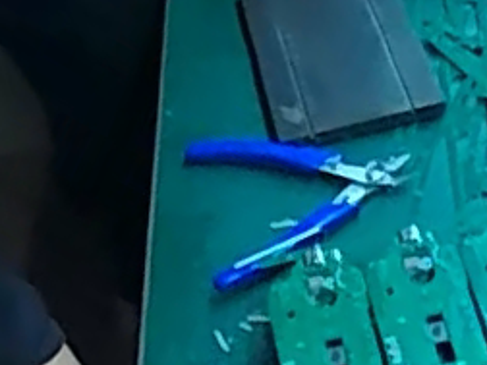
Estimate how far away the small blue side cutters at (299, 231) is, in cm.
57.4
